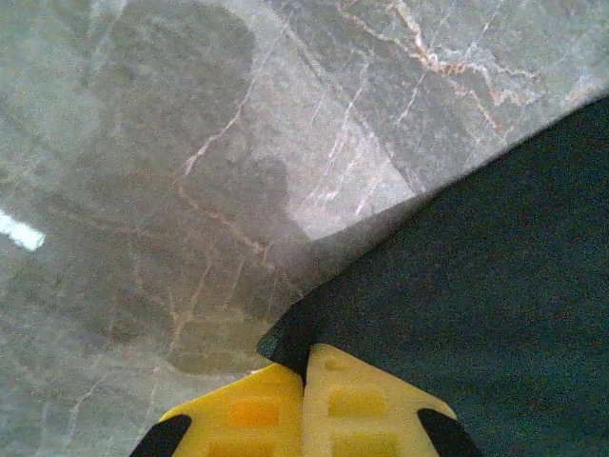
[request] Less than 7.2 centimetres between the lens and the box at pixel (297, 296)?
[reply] Not found
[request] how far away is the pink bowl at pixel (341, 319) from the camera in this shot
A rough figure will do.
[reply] Not in view
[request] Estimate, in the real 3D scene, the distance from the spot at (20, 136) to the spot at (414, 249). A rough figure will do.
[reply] 9 centimetres
